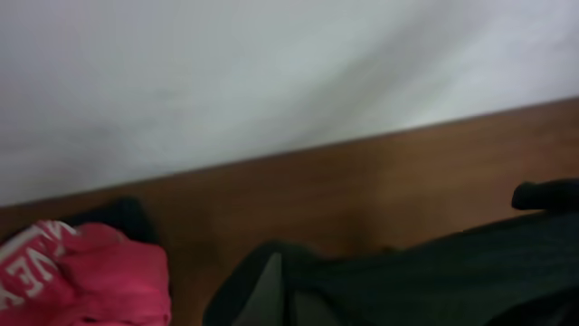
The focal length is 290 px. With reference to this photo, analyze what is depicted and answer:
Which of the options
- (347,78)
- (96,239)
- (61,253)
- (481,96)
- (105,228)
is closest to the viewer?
(61,253)

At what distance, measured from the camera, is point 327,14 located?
1.248ft

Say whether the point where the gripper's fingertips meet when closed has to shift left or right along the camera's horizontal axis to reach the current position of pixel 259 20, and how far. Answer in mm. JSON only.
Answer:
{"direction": "left", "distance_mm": 39}

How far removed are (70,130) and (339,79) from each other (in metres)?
0.417

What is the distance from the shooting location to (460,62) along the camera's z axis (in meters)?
0.483

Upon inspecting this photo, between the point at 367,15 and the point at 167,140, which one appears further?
the point at 167,140

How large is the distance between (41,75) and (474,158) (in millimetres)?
669

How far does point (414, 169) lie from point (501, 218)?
5.73 inches

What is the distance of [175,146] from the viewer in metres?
0.500

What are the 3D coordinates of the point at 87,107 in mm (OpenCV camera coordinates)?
(-288, -80, 413)

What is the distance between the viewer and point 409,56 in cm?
45.5

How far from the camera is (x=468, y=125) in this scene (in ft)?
1.875

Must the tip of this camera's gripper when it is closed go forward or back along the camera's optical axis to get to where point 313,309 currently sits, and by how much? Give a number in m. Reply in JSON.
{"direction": "back", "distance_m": 0.035}

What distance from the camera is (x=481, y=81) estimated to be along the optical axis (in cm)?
52.6

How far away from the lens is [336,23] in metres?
0.392

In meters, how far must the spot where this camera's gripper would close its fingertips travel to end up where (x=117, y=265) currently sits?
0.310

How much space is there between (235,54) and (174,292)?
0.339 metres

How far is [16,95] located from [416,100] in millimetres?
604

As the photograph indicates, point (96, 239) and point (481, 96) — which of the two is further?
point (481, 96)

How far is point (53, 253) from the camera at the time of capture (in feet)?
1.044

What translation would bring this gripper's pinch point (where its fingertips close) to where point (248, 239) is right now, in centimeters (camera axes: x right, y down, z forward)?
(-6.4, 8.2, 35.5)

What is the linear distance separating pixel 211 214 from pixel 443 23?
45.9cm

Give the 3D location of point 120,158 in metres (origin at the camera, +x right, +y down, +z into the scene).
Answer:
(-0.289, -0.008, 0.497)

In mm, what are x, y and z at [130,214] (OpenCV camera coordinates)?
(-241, 76, 441)

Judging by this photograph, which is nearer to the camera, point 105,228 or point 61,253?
point 61,253

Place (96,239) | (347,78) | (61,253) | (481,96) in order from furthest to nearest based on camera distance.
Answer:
1. (481,96)
2. (347,78)
3. (96,239)
4. (61,253)

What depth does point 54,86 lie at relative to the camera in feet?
1.252
